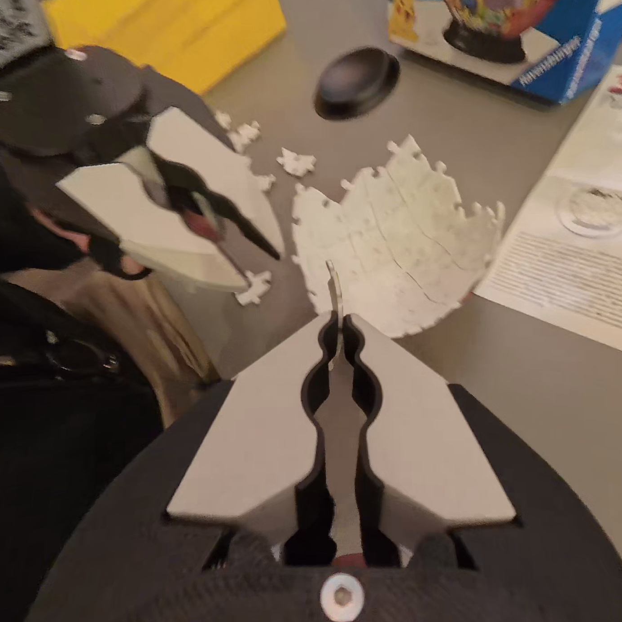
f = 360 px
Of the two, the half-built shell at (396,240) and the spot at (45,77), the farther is the half-built shell at (396,240).
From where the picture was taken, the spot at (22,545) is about 0.185 metres away.
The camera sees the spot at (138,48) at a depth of 0.454 metres.
